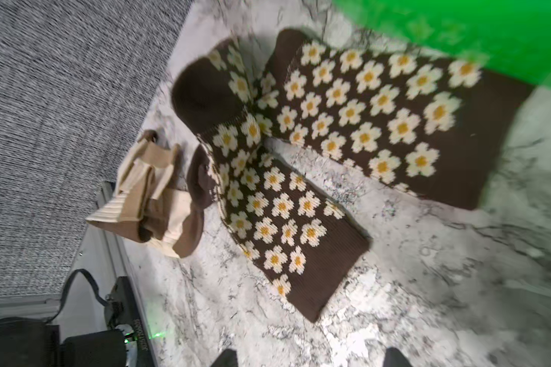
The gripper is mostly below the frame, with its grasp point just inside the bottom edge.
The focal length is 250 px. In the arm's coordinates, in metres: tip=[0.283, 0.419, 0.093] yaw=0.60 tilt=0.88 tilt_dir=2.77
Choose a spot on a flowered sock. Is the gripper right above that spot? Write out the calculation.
Flowered sock: at (407, 117)
Where the gripper would land: (383, 333)
Error right in the image ≈ 0.027 m
Error up in the image ≈ 0.124 m
Image right, in the arm's axes = (cos(yaw), sin(yaw)) = (cos(0.60), sin(0.60)) = (0.825, 0.565)
Image up, in the arm's axes = (-sin(yaw), cos(yaw)) = (-0.565, 0.825)
Move = error right × image right + error up × image up = 0.027 × (0.825, 0.565) + 0.124 × (-0.565, 0.825) = (-0.048, 0.118) m
Goal = tip + move = (0.283, 0.419) + (-0.048, 0.118) = (0.235, 0.537) m
Length of the move = √((-0.048)² + 0.118²) = 0.127 m
Lined up (within 0.02 m)? 0.127 ≥ 0.02, so no
